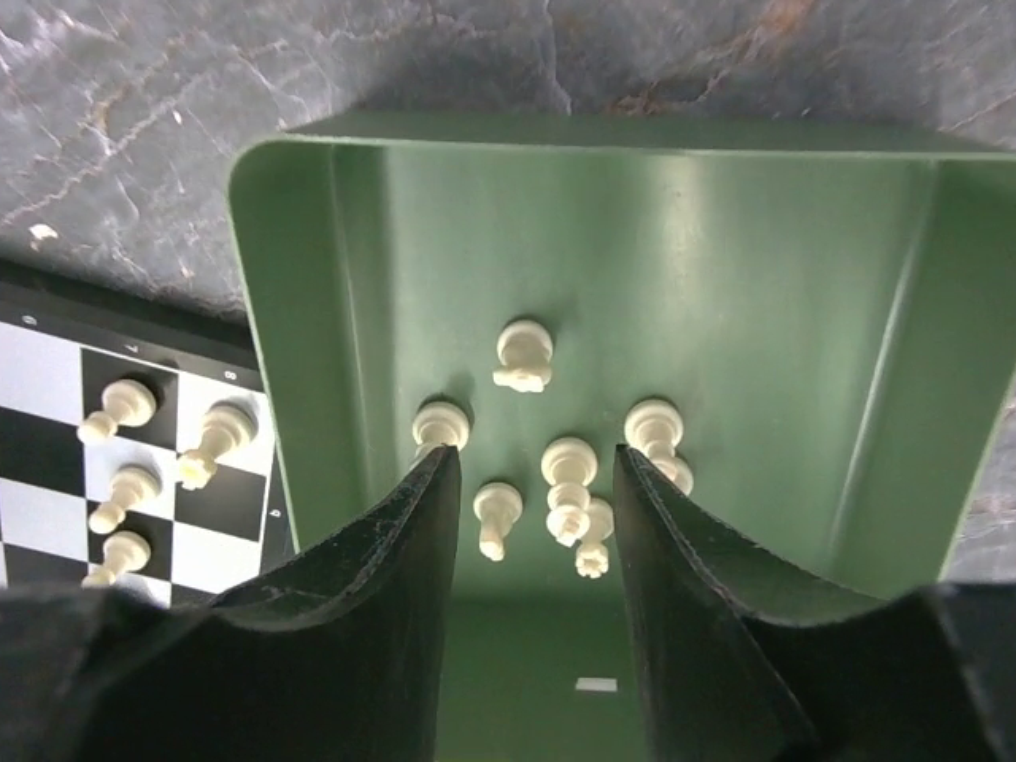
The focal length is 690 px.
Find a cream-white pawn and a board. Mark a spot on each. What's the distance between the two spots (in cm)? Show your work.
Cream-white pawn: at (227, 424), depth ≈ 21.9 cm
Board: at (7, 342), depth ≈ 21.6 cm
Gap in the image plane ≈ 7.4 cm
Depth gap = 21.9 − 21.6 = 0.3 cm
Total distance = √(gap in the image plane² + depth gap²) = √(7.4² + 0.3²) = 7.4 cm
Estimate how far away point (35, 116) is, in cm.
19.9
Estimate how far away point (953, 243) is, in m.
0.185
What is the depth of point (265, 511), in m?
0.243
